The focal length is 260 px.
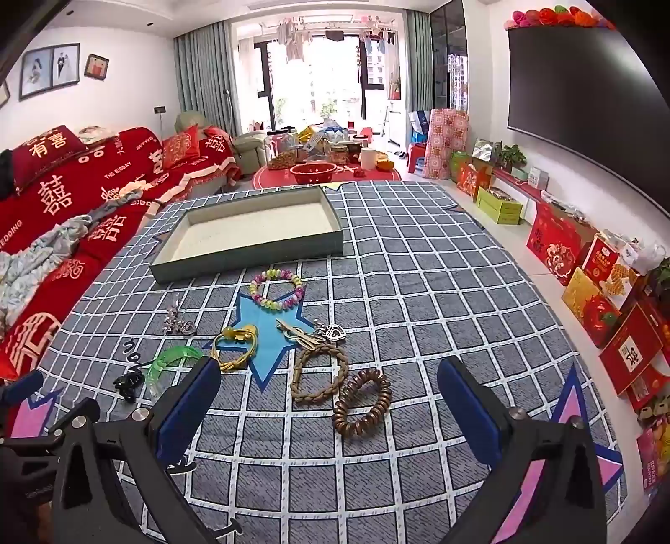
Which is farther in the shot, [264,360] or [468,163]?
[468,163]

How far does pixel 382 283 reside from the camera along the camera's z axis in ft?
1.006

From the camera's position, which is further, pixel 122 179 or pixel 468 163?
pixel 468 163

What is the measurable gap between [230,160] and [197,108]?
1544mm

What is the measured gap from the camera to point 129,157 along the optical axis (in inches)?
55.76

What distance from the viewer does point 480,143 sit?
2031 millimetres

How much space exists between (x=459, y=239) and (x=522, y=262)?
4.303 ft

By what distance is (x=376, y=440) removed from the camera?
0.167m

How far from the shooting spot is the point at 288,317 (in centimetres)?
27.2

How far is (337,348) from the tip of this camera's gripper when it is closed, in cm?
10.4

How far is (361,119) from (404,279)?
16.048ft

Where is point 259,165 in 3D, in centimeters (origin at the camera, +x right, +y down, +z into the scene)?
(-72.1, -127.8, 245.3)

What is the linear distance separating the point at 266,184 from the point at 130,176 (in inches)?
53.49

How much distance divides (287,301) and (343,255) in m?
0.115

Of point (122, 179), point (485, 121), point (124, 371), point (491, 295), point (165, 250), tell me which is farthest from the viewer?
point (485, 121)

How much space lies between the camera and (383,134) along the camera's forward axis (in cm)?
418.2

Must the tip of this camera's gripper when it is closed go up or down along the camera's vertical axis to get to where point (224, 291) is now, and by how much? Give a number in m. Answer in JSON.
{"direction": "up", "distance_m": 0.029}

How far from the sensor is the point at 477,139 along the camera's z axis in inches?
80.78

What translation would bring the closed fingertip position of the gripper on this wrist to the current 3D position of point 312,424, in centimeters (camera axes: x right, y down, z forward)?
(-1.4, 7.2, 5.3)

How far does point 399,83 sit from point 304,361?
15.924ft

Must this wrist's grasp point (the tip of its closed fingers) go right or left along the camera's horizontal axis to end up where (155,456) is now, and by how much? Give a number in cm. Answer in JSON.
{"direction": "left", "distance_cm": 4.5}

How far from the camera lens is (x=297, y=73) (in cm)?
340.5

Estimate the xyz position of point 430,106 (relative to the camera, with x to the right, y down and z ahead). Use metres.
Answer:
(1.358, -2.379, 2.602)

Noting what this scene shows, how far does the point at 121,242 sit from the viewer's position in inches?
34.01

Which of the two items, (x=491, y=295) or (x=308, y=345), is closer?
(x=308, y=345)

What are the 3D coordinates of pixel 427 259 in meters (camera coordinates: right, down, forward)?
(0.138, -0.038, 0.340)

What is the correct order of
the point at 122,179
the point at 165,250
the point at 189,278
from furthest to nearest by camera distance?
the point at 122,179, the point at 165,250, the point at 189,278
